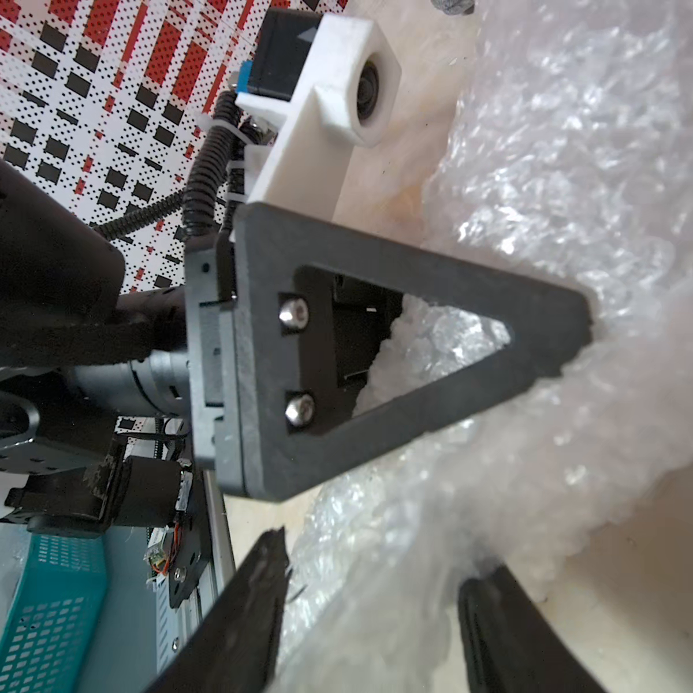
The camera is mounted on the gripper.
Estimate the sideways and vertical offset of the bubble wrap @ [678, 162] from the gripper's line of sight. Answer in mm. right: 58; up: 83
I need the approach-axis distance from the fingertips to the bubble wrap @ [678, 162]. Answer in mm. Leave out the unit. 16
